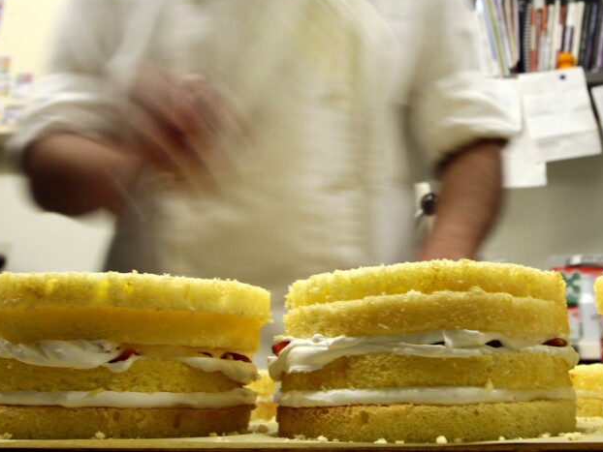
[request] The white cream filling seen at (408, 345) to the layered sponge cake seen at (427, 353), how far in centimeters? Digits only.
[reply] 1.2
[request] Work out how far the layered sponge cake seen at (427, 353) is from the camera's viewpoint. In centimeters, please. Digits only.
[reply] 60.8
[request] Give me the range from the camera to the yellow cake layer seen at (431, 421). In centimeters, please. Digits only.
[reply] 59.9
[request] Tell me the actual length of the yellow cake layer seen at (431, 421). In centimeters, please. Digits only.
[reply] 17.3
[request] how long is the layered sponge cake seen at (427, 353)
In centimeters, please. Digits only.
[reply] 18.0
